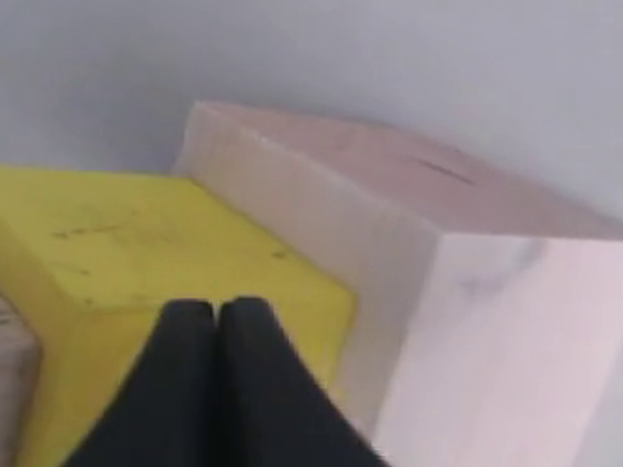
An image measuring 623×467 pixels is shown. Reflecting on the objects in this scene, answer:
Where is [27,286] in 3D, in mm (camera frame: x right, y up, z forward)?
(-47, -9, 150)

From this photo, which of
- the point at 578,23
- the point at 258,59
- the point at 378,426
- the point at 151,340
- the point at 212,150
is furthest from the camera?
the point at 258,59

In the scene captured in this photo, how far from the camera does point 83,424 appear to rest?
14.8cm

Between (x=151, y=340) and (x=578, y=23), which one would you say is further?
(x=578, y=23)

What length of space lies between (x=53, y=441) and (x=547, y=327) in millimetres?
109

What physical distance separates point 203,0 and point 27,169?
18.2 cm

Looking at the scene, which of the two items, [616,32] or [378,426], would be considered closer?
[378,426]

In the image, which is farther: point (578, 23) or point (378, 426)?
point (578, 23)

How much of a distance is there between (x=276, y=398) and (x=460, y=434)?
0.381ft

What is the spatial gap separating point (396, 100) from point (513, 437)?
4.17 inches

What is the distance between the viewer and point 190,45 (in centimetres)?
35.2

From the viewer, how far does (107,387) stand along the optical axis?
147 mm

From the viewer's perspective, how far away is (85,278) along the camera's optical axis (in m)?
0.148

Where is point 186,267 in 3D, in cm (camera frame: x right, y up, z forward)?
(-2.2, -0.6, 16.6)

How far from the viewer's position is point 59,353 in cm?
14.3

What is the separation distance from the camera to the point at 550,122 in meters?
0.245

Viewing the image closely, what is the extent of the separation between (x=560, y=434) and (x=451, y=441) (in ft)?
0.140

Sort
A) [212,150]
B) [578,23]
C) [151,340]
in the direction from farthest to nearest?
[578,23] → [212,150] → [151,340]

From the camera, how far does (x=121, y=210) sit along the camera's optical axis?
0.592ft

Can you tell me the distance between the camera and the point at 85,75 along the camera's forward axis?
1.339ft

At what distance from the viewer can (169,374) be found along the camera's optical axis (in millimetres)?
97

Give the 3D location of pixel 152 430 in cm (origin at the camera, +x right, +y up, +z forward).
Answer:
(-1.5, -1.8, 8.6)

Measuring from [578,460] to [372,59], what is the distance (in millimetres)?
124
